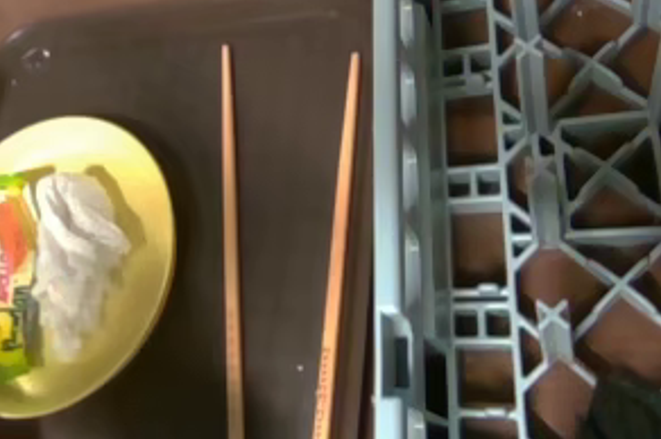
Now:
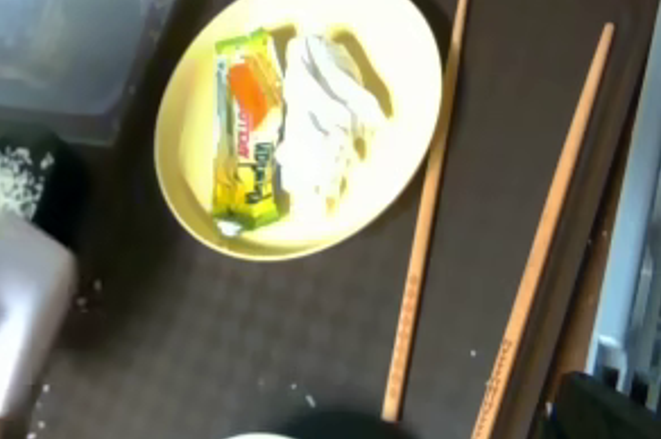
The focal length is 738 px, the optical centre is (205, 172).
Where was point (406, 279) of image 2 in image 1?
[225, 314]
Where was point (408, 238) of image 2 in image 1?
[217, 272]
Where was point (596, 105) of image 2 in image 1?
[357, 122]
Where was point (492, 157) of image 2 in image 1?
[281, 185]
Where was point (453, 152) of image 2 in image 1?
[244, 194]
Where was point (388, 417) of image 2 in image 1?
out of view
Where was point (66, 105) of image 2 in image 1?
out of view
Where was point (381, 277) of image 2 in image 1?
[205, 317]
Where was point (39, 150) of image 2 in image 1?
out of view
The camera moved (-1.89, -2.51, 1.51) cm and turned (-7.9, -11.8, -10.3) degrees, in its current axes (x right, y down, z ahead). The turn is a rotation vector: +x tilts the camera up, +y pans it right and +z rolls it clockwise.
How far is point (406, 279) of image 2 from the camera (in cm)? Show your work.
Match in image 1: (225, 314)
Lens distortion: small
Corrected for the turn = (225, 314) rotated by (7.9, 11.8, 10.3) degrees = (361, 228)
Shift in y = 228 - 279 = -51 px
Pixels from centre = 228 - 172 = 56 px
Depth = (focal length * move down - pixels from centre * move ahead) / shift = (738 * (-2.51) - 56 * 1.51) / (-51) = (-1852.38 - 84.56) / (-51) = -1936.94 / (-51) = 38.0 cm
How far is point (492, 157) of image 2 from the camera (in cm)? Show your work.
Match in image 1: (281, 185)
Lens distortion: small
Corrected for the turn = (281, 185) rotated by (7.9, 11.8, 10.3) degrees = (446, 110)
Shift in y = 110 - 157 = -47 px
Pixels from centre = 110 - 172 = -62 px
Depth = (focal length * move down - pixels from centre * move ahead) / shift = (738 * (-2.51) - (-62) * 1.51) / (-47) = (-1852.38 - (-93.62)) / (-47) = -1758.76 / (-47) = 37.4 cm
